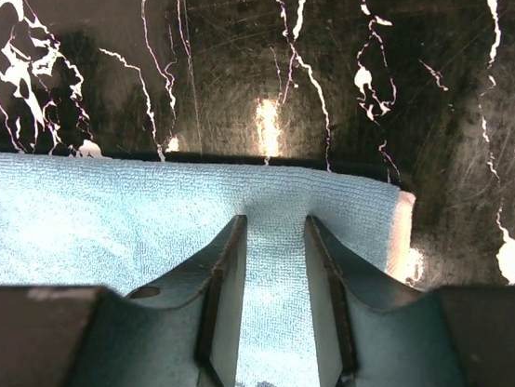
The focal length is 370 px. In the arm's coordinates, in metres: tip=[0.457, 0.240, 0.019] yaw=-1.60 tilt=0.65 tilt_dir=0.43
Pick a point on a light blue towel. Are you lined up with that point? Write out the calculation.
Light blue towel: at (66, 220)
Where the gripper would land if lowered straight down: (279, 219)
Gap right in the picture: about -0.115 m
Gap up in the picture: about -0.012 m
Picture right, in the arm's axes = (cos(yaw), sin(yaw)) = (cos(-1.60), sin(-1.60)) = (-0.029, -1.000)
Picture up, in the arm's axes = (-sin(yaw), cos(yaw)) = (1.000, -0.029)
Move = gap right * picture right + gap up * picture up = -0.115 * (-0.029, -1.000) + (-0.012) * (1.000, -0.029) = (-0.009, 0.115) m
Target = tip + move = (0.457, 0.240) + (-0.009, 0.115) = (0.448, 0.355) m
Distance to move = sqrt((-0.009)^2 + 0.115^2) = 0.115 m
Lined up (within 0.02 m)? 0.115 >= 0.02, so no
